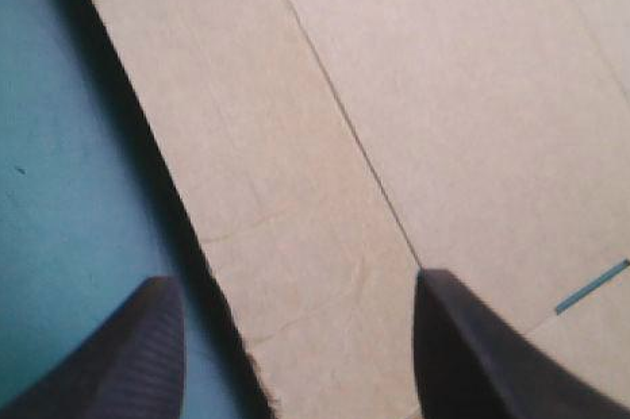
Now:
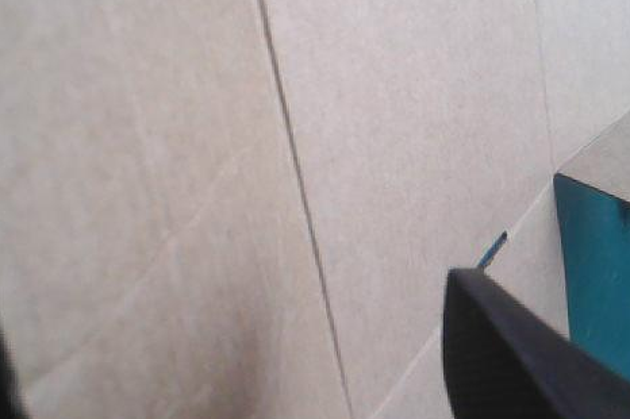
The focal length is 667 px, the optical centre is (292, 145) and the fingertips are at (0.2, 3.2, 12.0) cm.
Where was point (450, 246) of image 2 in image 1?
[551, 263]
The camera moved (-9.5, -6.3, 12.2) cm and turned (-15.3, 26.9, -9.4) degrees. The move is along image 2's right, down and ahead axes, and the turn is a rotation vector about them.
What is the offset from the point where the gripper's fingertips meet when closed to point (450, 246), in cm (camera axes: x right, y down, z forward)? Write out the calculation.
Same point in image 1: (551, 263)
Lens distortion: small
Corrected for the turn = (551, 263) rotated by (15.3, -26.9, 9.4) degrees = (217, 92)
Parallax in x = 217 − 450 = -233 px
Pixels from centre = 217 − 292 = -75 px
Depth = (focal length × move right − pixels from centre × move ahead) / parallax = (667 × (-9.5) − (-75) × 12.2) / (-233) = (-6336.5 − (-915)) / (-233) = -5421.5 / (-233) = 23.3 cm
Right of the camera = (x − centre x) × depth / focal length = (450 − 292) × 23.3 / 667 = 5.5 cm
Down from the camera = (y − centre y) × depth / focal length = (246 − 145) × 23.3 / 667 = 3.5 cm
Offset = (right, down, depth) − fingertips = (5.5, 3.5, 23.3) − (0.2, 3.2, 12.0) = (5.3, 0.3, 11.3) cm
Between the fingers? no
